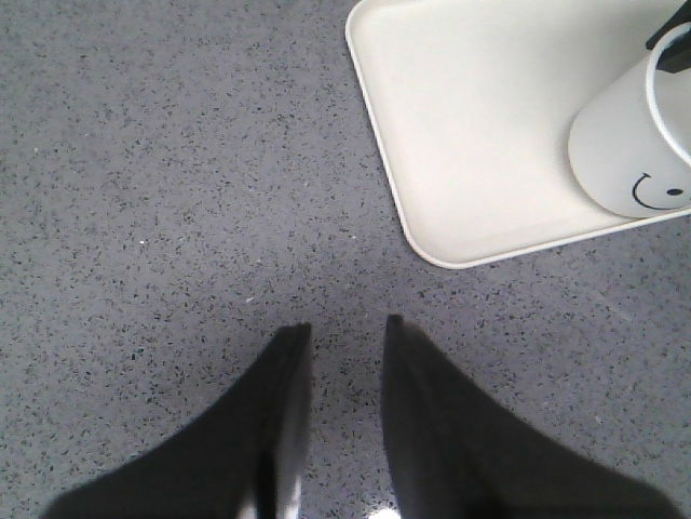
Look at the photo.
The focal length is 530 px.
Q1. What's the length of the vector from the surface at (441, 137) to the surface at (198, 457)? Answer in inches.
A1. I get 13 in.

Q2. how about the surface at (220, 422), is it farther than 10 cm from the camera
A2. no

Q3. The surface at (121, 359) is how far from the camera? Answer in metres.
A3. It's roughly 0.33 m from the lens.

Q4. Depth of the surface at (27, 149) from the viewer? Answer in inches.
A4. Roughly 15 in from the viewpoint.

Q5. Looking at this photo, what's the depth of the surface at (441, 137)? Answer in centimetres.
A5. Its depth is about 38 cm.

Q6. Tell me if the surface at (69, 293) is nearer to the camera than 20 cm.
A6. no

